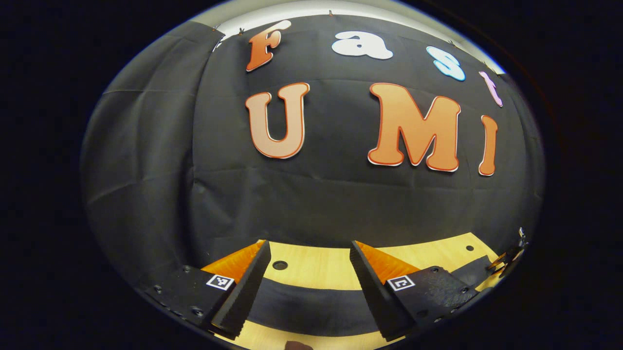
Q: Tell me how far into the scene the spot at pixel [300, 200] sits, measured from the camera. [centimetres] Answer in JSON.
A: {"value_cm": 56.0}
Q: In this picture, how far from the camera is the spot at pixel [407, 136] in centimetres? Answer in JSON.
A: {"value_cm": 42.7}
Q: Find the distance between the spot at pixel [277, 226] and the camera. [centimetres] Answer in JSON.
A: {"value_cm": 62.6}
